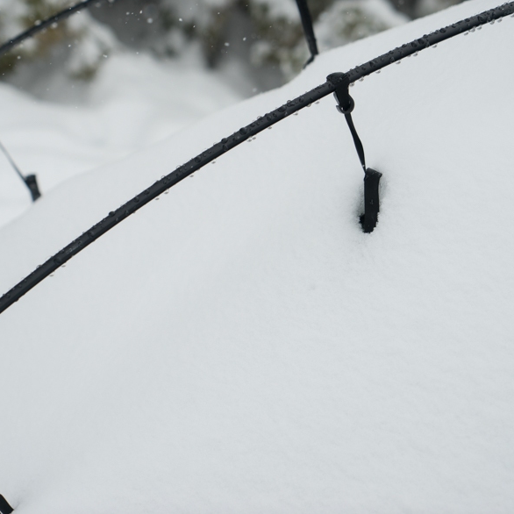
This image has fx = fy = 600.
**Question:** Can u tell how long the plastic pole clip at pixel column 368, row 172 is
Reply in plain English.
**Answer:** around 10.0cm

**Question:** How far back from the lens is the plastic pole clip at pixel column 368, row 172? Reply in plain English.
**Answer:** 38.1cm or so.

